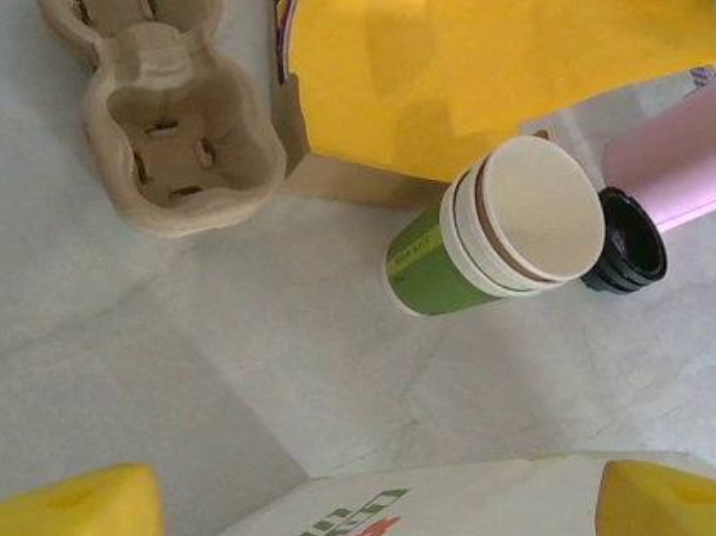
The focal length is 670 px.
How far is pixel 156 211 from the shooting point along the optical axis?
1.173ft

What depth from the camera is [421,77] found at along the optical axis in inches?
19.68

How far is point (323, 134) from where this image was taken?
0.433 meters

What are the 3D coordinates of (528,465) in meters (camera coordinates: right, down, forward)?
(0.064, 0.074, 0.250)

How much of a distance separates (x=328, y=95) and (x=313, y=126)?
35 mm

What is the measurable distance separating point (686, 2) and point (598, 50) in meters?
0.050

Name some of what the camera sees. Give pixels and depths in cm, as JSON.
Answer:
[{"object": "napkin box", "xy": [348, 75], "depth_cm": 47.0}]

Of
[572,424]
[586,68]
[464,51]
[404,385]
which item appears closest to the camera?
[586,68]

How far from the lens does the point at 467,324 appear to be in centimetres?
50.6

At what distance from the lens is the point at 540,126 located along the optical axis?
61.5 cm

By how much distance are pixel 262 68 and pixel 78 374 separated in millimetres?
250

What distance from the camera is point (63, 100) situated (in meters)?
0.412

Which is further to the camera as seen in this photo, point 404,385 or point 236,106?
point 404,385

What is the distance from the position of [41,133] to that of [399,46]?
0.257m

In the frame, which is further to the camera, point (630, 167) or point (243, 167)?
point (630, 167)

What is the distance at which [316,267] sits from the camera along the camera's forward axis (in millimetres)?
460

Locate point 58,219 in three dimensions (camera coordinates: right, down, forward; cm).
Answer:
(-17.4, -2.8, 39.0)

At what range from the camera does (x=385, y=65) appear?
48.8 cm
